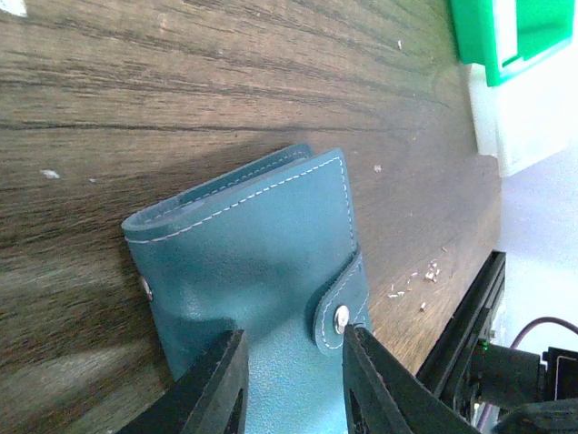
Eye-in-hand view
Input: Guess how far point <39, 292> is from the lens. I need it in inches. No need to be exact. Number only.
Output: 3
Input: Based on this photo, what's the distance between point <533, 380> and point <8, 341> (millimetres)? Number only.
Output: 424
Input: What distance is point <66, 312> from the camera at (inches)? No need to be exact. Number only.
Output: 3
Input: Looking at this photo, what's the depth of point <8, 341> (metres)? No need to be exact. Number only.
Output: 0.07
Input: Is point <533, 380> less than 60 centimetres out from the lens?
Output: Yes.
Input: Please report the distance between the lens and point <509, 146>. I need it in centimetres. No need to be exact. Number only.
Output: 35
